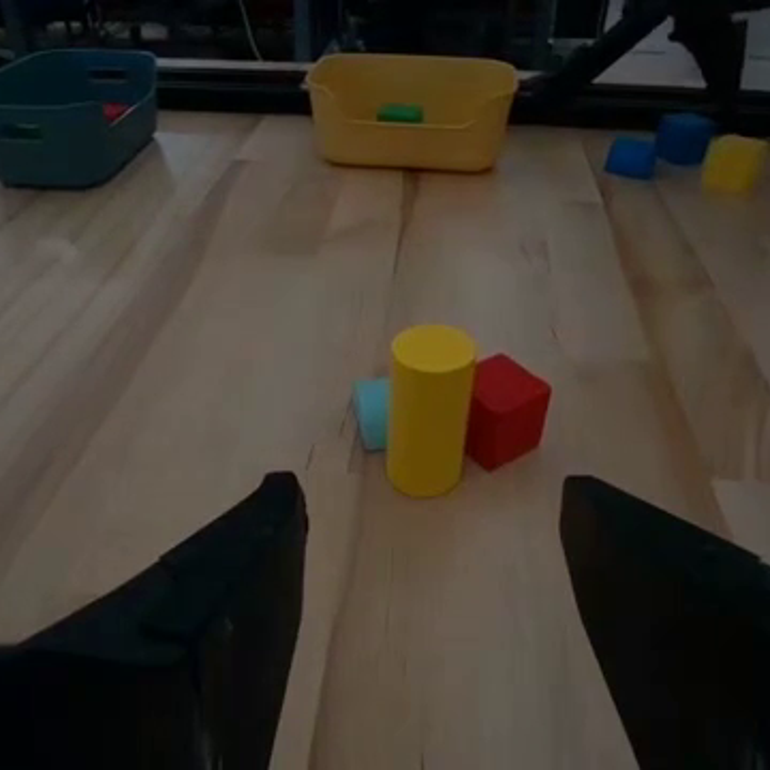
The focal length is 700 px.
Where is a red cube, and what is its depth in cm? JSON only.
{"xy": [507, 411], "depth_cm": 25.5}
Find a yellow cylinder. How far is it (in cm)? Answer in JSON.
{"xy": [428, 407], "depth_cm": 23.4}
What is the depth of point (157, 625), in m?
0.061
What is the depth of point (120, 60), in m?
0.557
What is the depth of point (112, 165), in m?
0.493
